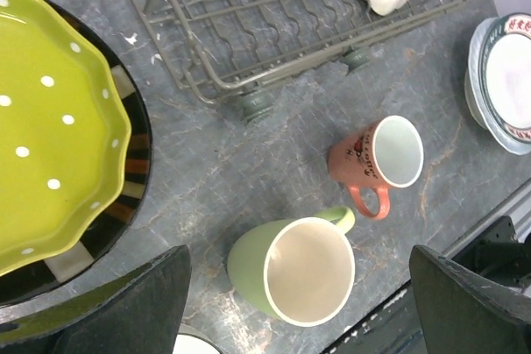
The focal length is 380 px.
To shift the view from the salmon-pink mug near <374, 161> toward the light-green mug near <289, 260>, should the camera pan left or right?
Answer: left
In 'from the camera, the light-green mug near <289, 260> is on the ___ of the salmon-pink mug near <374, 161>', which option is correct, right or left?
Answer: left
